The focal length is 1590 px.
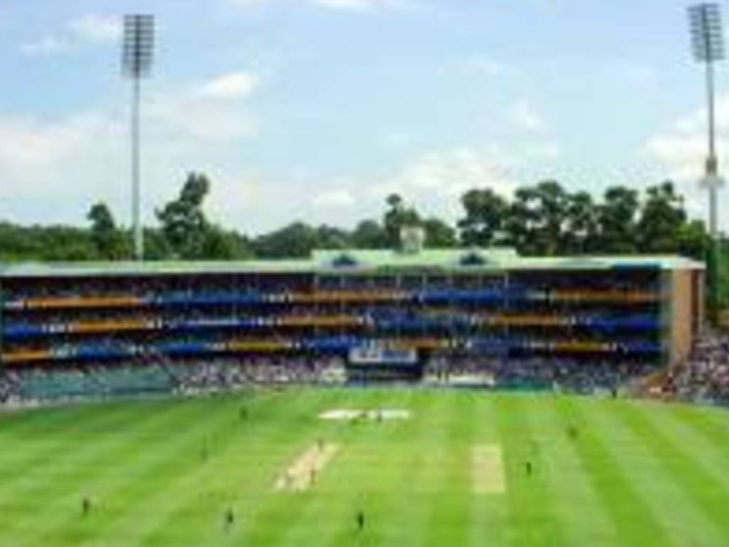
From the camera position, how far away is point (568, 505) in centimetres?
7293

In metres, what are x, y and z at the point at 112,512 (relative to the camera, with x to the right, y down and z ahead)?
(-11.36, 10.75, 71.52)

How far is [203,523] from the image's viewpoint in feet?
225

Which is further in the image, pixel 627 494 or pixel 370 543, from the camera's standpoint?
pixel 627 494

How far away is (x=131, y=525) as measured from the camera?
224 ft

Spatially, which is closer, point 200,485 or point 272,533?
point 272,533

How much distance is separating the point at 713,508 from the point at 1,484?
34.8 metres

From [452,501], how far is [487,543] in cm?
979

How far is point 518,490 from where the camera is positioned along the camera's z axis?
7697cm

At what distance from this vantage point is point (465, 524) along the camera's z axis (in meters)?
68.2

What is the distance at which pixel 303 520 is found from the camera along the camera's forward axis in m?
69.5

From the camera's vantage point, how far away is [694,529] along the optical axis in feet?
219

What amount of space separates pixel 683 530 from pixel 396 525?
1203cm

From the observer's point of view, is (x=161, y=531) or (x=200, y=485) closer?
(x=161, y=531)

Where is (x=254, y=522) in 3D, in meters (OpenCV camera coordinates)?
(-4.76, 10.81, 68.96)

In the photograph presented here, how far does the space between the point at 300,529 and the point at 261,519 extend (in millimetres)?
2925

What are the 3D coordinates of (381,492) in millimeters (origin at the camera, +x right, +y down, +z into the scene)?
(844, 10550, 76839)

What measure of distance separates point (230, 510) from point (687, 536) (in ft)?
65.0

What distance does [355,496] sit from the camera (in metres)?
75.8

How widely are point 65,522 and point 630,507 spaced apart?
82.9ft

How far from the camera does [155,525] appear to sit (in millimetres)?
68171
